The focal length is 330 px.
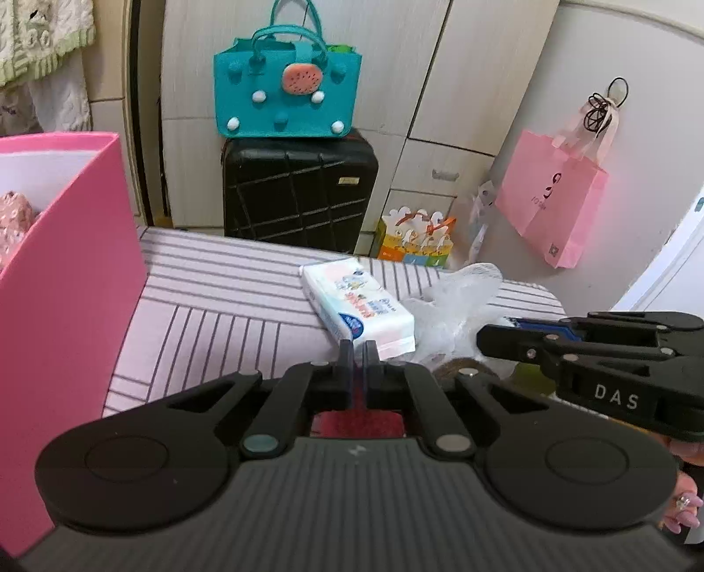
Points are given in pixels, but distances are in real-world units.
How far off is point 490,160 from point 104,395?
115.1cm

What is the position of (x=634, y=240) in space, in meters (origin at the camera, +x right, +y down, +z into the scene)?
(0.593, -0.068, 0.506)

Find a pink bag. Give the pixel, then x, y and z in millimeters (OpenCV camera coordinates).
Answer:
(555, 194), at (488, -189, 680)

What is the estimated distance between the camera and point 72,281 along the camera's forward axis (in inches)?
4.20

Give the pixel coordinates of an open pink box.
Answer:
(62,273)

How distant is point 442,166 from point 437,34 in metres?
0.436

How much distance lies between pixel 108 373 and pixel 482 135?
1080mm

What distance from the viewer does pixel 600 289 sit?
60.1cm

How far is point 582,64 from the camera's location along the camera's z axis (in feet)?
1.984

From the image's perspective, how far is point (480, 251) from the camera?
3.548ft

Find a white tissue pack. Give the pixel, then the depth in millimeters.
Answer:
[357, 304], 189 millimeters

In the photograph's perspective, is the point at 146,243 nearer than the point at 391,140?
Yes

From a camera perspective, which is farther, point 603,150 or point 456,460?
point 603,150

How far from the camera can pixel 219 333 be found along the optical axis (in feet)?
0.630

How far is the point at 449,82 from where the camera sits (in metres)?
0.787

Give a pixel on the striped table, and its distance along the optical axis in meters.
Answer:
[211, 308], 0.203 meters

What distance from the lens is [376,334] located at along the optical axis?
17.1 cm

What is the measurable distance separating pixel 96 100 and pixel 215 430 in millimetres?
1129

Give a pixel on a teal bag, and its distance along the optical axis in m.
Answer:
[286,97], 0.595 m

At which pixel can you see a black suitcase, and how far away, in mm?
(299, 194), 717 mm

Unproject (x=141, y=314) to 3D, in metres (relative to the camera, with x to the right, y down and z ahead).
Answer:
(-0.141, 0.028, 0.183)

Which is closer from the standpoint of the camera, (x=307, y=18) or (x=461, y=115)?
(x=307, y=18)

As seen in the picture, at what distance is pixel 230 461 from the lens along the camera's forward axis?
53 mm
